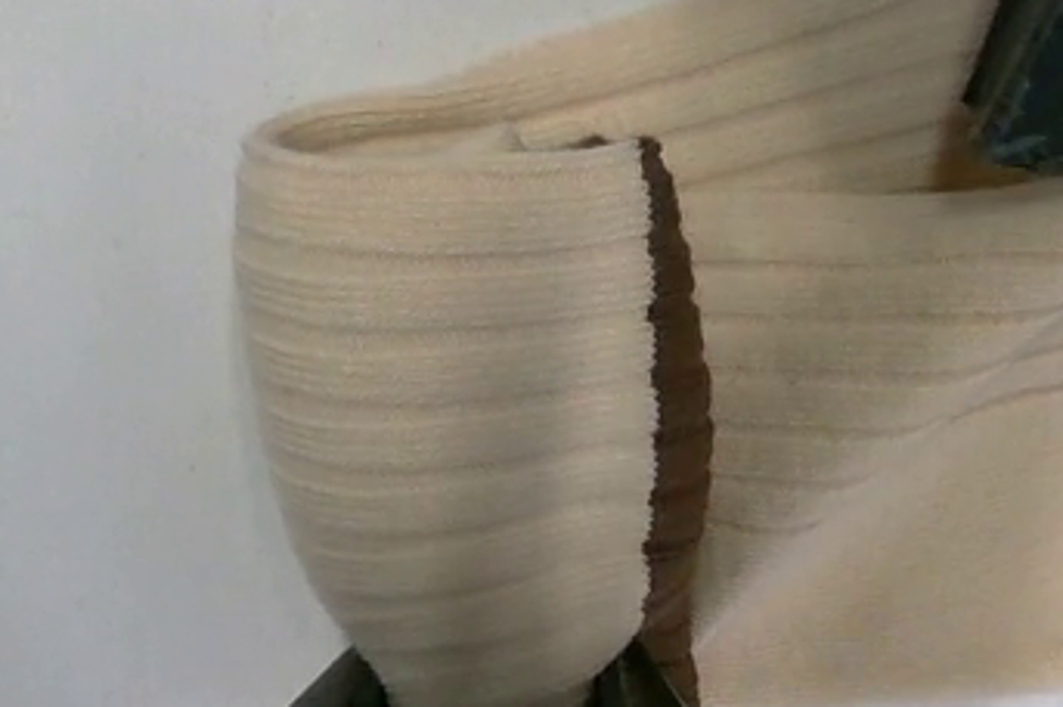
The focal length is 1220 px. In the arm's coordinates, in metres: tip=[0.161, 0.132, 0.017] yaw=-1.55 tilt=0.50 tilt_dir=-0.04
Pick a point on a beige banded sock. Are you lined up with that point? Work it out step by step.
Beige banded sock: at (472, 249)
Going straight down, the gripper lands at: (499, 656)
Error right in the picture ≈ -0.001 m
Error up in the picture ≈ 0.052 m
Picture right, in the arm's axes = (cos(yaw), sin(yaw)) = (cos(-1.55), sin(-1.55)) = (0.021, -1.000)
Picture up, in the arm's axes = (-sin(yaw), cos(yaw)) = (1.000, 0.021)
Move = error right × picture right + error up × picture up = -0.001 × (0.021, -1.000) + 0.052 × (1.000, 0.021) = (0.052, 0.002) m
New position = tip + move = (0.161, 0.132) + (0.052, 0.002) = (0.213, 0.134) m
Distance to move = √(0.052² + 0.002²) = 0.052 m
Lined up (within 0.02 m)? 0.052 ≥ 0.02, so no
